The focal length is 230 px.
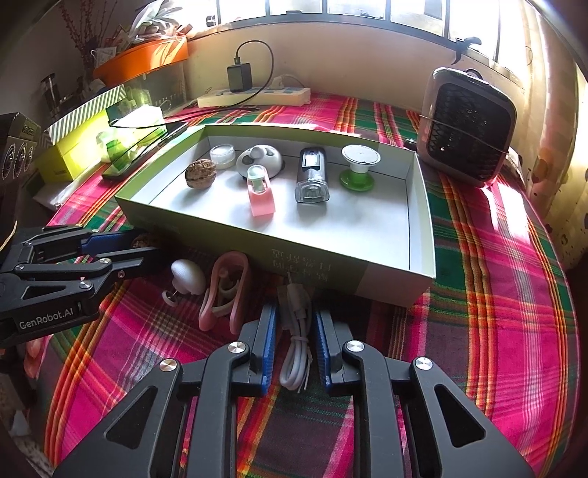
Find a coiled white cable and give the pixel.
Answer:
(296, 353)

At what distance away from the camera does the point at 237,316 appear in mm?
112

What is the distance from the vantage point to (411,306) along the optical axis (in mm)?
121

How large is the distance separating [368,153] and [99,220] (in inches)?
11.65

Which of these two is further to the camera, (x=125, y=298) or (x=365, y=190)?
(x=365, y=190)

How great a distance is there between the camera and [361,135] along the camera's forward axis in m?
0.279

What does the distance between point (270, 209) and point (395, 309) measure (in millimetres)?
112

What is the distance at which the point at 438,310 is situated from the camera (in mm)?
122

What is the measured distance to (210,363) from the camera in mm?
68

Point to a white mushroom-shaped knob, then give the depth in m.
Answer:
[187, 272], 0.121 m

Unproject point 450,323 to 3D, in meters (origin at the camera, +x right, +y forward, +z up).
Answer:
(0.103, 0.116, -0.050)

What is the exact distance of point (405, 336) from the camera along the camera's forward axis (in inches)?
4.52

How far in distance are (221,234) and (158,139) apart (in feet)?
1.125

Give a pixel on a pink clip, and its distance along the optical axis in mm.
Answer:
[228,291], 124 mm

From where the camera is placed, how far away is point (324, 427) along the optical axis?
0.282ft

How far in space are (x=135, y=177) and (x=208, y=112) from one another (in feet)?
1.017

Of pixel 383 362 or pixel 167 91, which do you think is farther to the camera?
pixel 167 91

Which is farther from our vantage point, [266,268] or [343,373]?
[266,268]

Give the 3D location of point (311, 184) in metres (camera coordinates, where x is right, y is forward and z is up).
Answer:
(0.015, 0.170, 0.048)

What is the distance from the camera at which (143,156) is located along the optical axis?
258 mm

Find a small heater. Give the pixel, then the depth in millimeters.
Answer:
[467, 125], 164 millimeters
